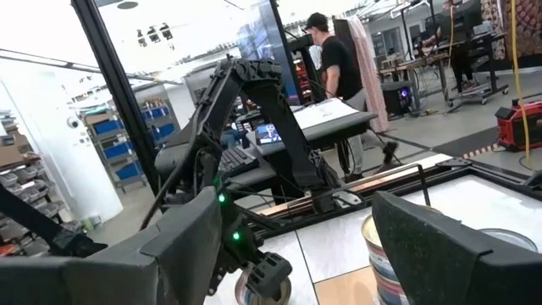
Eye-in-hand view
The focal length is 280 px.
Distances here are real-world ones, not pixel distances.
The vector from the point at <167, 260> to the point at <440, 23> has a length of five hundred seventeen centimetres.
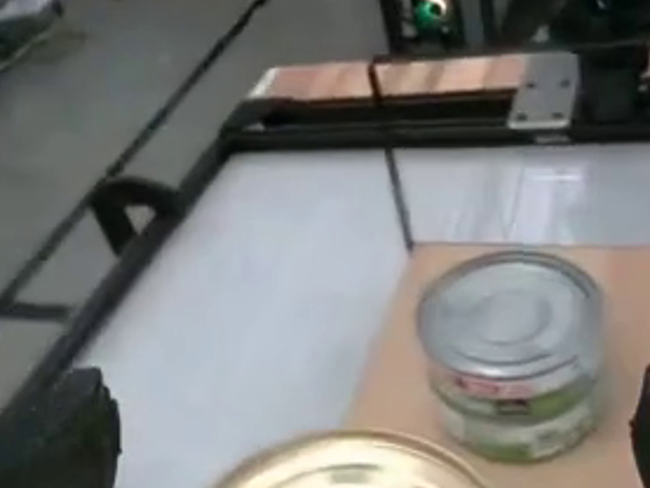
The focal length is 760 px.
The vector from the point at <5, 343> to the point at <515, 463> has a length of two hundred twenty-one centimetres.
